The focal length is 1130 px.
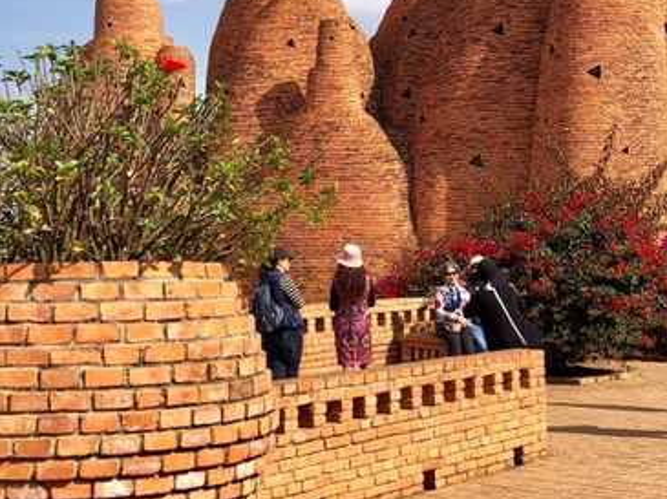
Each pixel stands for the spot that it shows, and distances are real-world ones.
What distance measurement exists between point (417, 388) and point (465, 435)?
601mm

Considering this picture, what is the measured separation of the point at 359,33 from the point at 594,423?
17.8 metres

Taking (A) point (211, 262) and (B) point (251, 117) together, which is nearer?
(A) point (211, 262)

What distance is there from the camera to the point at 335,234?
2258 cm

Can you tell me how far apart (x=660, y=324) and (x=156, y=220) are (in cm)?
1027

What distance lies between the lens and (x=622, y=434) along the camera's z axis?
30.2ft

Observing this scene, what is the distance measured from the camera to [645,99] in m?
21.9

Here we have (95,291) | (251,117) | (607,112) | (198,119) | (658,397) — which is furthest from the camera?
(251,117)

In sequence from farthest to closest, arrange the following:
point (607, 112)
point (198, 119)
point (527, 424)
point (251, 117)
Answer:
point (251, 117) > point (607, 112) > point (527, 424) > point (198, 119)

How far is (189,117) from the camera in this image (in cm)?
425

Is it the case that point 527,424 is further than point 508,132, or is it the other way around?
point 508,132

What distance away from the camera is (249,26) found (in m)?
26.8

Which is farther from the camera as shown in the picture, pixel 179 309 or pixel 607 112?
pixel 607 112

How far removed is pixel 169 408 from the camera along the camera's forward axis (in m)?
3.63

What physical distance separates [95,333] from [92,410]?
9.1 inches

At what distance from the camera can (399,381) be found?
6.87 m

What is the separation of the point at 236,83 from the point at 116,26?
22.0ft

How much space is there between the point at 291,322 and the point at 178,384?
5.23m

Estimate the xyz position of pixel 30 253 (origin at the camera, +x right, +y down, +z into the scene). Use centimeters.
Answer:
(-103, 1, 395)

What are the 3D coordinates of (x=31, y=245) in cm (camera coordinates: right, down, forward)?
(-103, -2, 394)

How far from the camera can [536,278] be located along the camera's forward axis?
12.9 metres

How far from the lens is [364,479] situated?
660 cm

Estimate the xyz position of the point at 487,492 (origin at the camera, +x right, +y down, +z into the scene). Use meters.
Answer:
(0.94, 1.48, 7.02)
